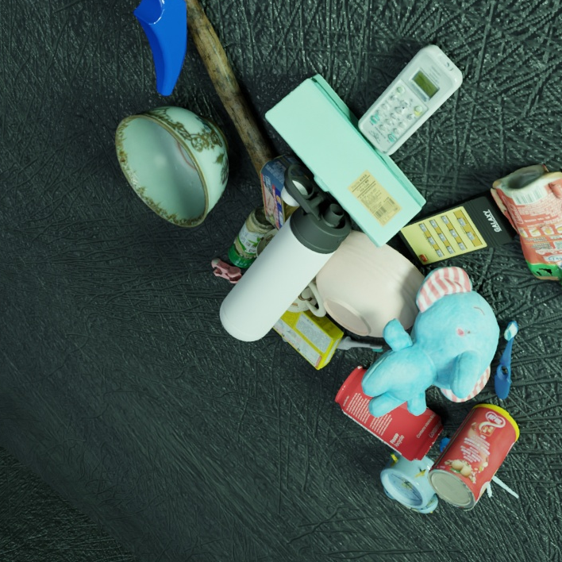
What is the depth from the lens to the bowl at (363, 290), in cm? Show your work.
Edges: (330, 257), (413, 324)
Real span across the view: about 12.6 cm
Span in the image = sqrt((413 - 330)^2 + (324 - 257)^2) = 107 px
Focal length: about 730 px
Depth = focal length * real span / span in the image = 730 * 12.6 / 107 = 86.0 cm
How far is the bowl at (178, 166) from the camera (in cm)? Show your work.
Edges: (172, 106), (173, 224)
Real span across the view: about 15.3 cm
Span in the image = sqrt((173 - 172)^2 + (224 - 106)^2) = 118 px
Depth = focal length * real span / span in the image = 730 * 15.3 / 118 = 94.7 cm
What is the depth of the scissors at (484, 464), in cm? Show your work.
Edges: (441, 440), (518, 439)
Real span across the view: about 10.7 cm
Span in the image = sqrt((518 - 441)^2 + (440 - 439)^2) = 77 px
Depth = focal length * real span / span in the image = 730 * 10.7 / 77 = 101.4 cm
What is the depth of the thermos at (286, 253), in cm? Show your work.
Edges: (315, 183), (239, 340)
Real span across the view: about 20.4 cm
Span in the image = sqrt((315 - 239)^2 + (340 - 183)^2) = 174 px
Depth = focal length * real span / span in the image = 730 * 20.4 / 174 = 85.6 cm
